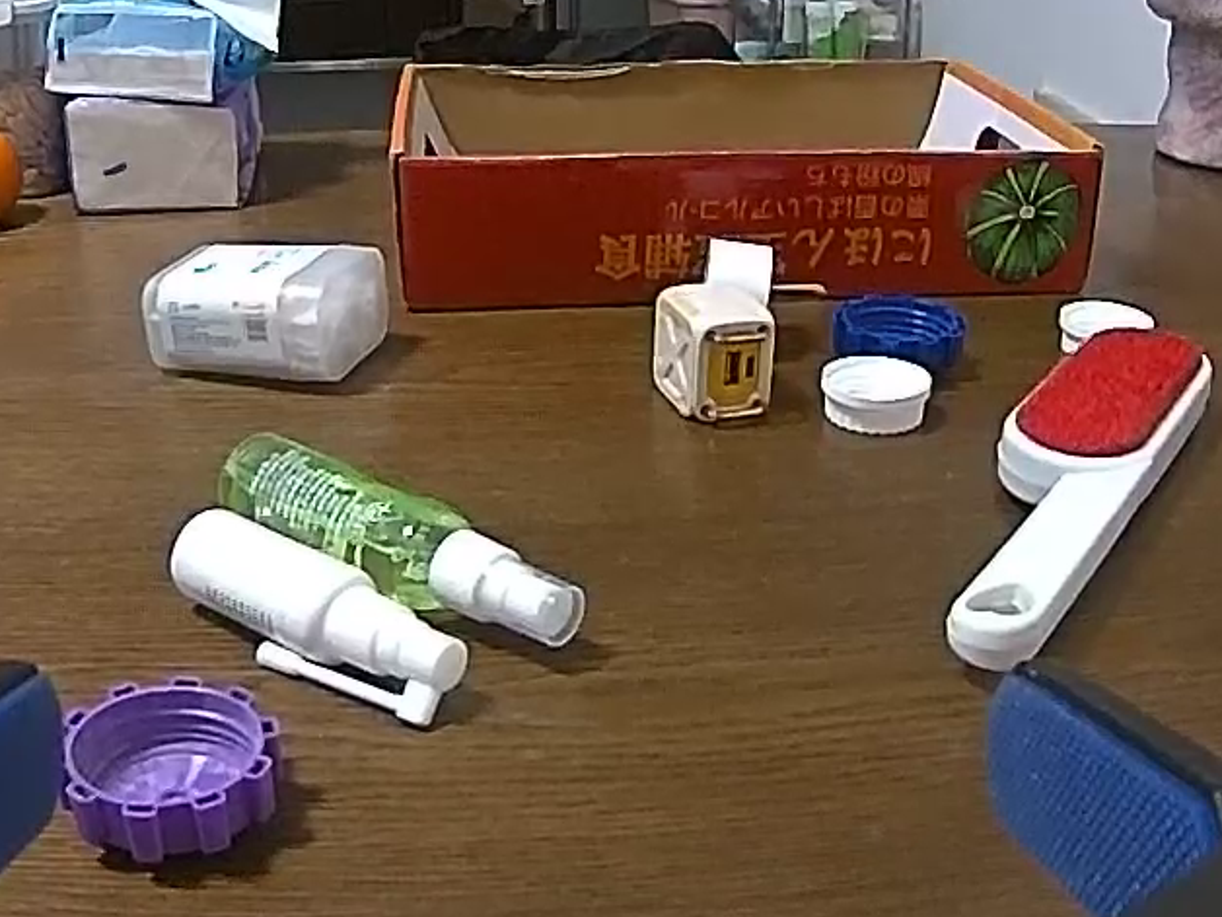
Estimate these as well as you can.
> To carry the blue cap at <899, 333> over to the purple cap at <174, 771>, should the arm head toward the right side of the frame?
no
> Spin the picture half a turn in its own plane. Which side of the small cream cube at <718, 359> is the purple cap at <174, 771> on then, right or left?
right
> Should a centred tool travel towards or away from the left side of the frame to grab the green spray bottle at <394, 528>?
towards
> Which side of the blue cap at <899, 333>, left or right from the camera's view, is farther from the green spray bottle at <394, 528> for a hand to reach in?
right
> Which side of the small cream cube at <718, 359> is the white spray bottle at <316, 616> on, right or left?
left
